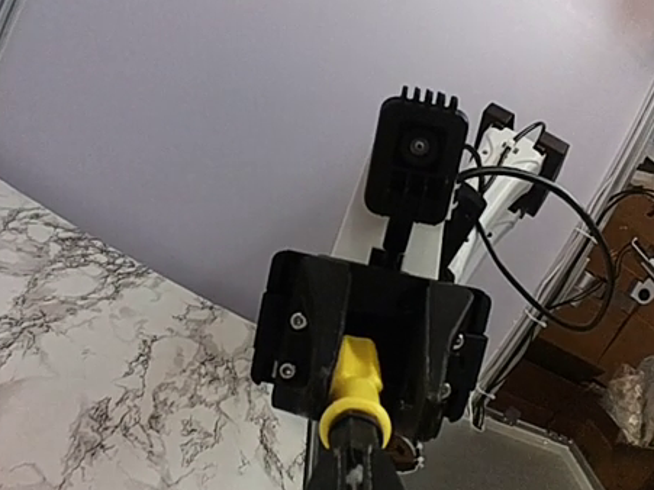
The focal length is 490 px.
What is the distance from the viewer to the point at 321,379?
5.51 inches

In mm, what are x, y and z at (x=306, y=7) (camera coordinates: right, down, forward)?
(-32, -338, 645)

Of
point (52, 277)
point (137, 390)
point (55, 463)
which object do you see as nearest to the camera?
point (55, 463)

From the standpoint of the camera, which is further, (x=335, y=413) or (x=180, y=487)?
(x=180, y=487)

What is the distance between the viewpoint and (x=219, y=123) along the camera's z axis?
693mm

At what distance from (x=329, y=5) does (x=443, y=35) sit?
169mm

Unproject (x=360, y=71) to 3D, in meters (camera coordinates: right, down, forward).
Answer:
(0.047, -0.246, 0.668)

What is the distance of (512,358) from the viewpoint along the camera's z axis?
2.497 feet

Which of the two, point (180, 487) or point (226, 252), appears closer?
point (180, 487)

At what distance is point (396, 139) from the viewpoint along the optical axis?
0.192 m

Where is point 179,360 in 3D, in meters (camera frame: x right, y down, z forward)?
(-0.176, 0.138, 0.557)

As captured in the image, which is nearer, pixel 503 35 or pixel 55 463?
pixel 55 463

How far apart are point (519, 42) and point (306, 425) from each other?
608mm

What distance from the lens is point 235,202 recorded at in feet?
2.372

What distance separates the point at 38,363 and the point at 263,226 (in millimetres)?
394

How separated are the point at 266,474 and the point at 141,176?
481mm

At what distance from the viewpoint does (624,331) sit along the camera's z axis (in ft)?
6.813

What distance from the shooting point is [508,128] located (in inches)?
17.92

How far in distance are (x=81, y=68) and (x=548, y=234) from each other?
0.787m

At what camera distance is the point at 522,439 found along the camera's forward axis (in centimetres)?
77.7

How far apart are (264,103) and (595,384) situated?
82.95 inches

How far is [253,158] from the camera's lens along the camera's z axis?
2.316 ft

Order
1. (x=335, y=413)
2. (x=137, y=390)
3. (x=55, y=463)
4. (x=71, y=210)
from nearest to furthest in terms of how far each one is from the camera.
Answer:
(x=335, y=413), (x=55, y=463), (x=137, y=390), (x=71, y=210)
